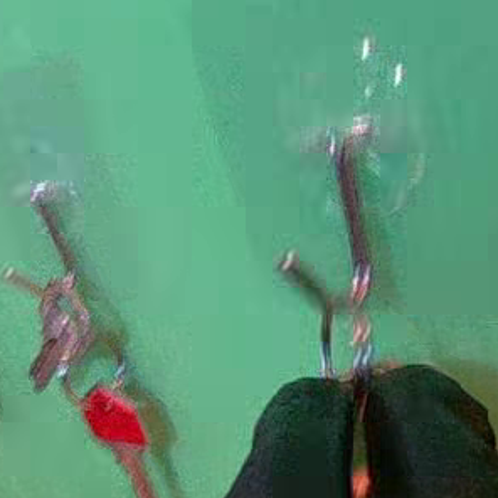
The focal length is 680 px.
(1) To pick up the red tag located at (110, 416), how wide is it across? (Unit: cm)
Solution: 1.9 cm.
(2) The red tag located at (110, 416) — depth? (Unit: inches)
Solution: 6.6 in.
